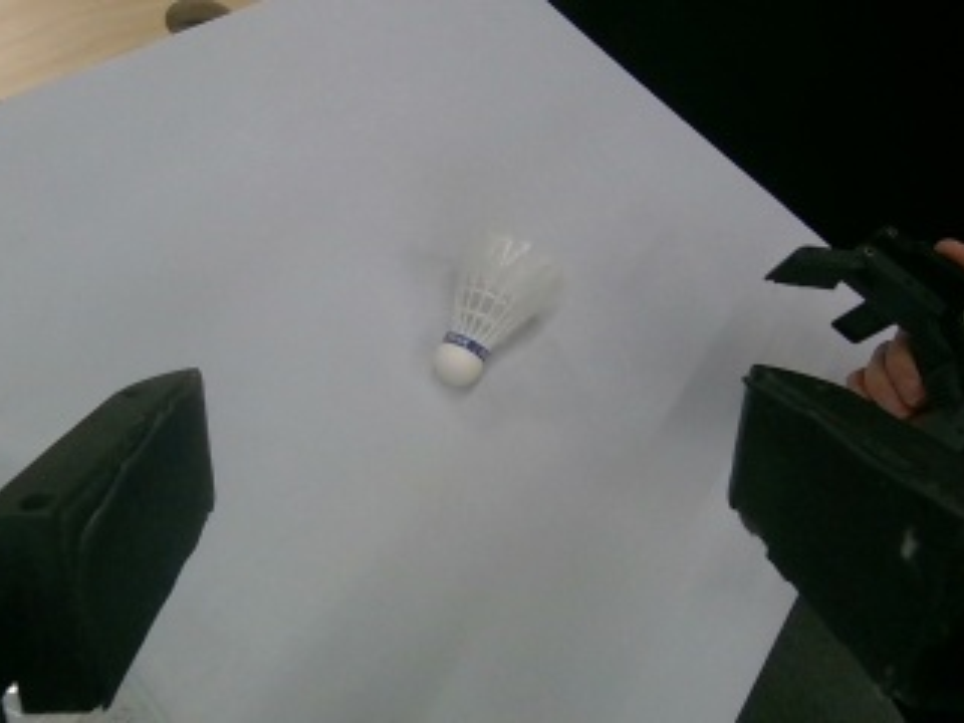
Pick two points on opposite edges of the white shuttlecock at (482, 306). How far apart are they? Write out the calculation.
Actual size: about 7.5 cm
Edges: (435, 355), (535, 251)
Size in the image = sqrt((535 - 435)^2 + (355 - 251)^2) = 144 px
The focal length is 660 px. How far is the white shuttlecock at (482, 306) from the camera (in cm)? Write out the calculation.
Depth = focal length * actual size / size in the image = 660 * 7.5 / 144 = 34.4 cm
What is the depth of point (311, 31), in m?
0.442
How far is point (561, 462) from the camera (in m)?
0.357
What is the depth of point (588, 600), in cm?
32.8
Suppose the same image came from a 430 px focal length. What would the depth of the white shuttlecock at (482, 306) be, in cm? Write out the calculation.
Depth = focal length * actual size / size in the image = 430 * 7.5 / 144 = 22.4 cm
